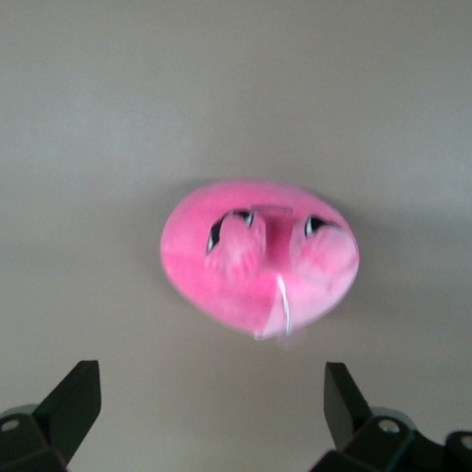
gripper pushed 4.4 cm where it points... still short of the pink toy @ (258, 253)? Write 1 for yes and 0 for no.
1
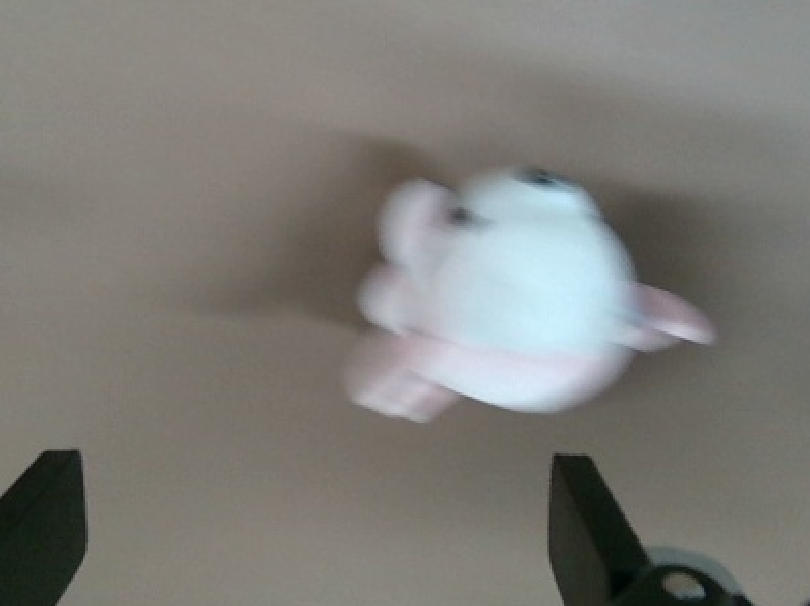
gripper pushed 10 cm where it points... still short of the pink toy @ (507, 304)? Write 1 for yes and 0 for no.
1
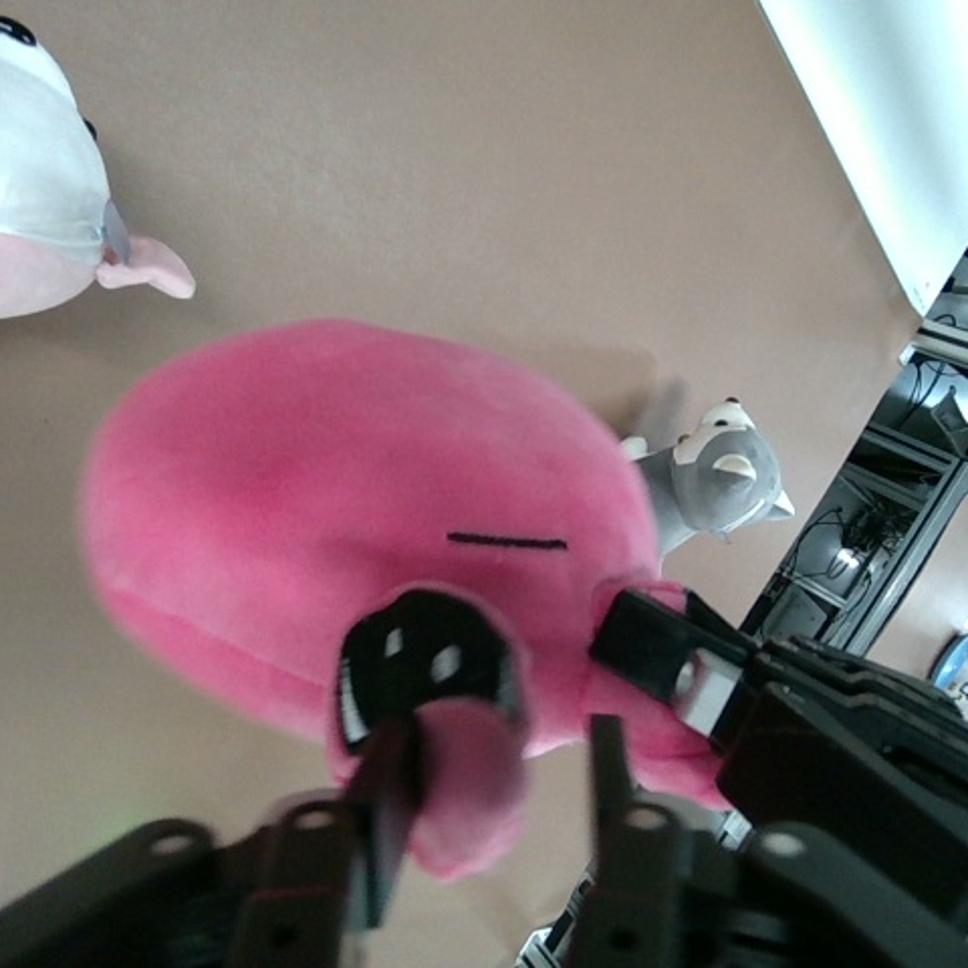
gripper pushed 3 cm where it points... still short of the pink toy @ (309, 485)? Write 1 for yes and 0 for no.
1
